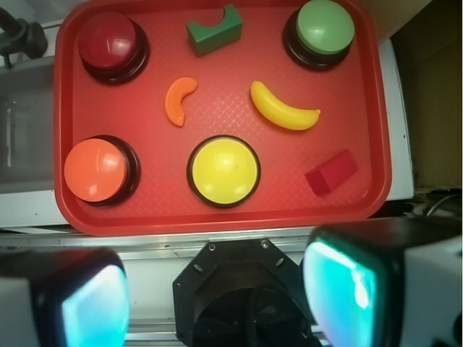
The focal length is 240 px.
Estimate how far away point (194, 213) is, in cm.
30.8
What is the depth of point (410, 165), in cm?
31.2
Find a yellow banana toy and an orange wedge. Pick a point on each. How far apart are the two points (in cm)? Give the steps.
Yellow banana toy: at (282, 108), depth: about 28.7 cm
Orange wedge: at (179, 100), depth: about 30.0 cm
Difference in the image plane: about 12.7 cm
Depth difference = 30.0 - 28.7 = 1.3 cm
Total distance = sqrt(difference in the image plane^2 + depth difference^2) = sqrt(12.7^2 + 1.3^2) = 12.8 cm
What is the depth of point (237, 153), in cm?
27.6
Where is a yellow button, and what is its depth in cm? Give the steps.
Pixel: (223, 171)
Edge pixels: (198, 145), (249, 196)
Span in the image = sqrt((249 - 198)^2 + (196 - 145)^2) = 72 px
True span: about 8.4 cm
Distance from the camera = focal length * true span / span in the image = 240 * 8.4 / 72 = 28.0 cm
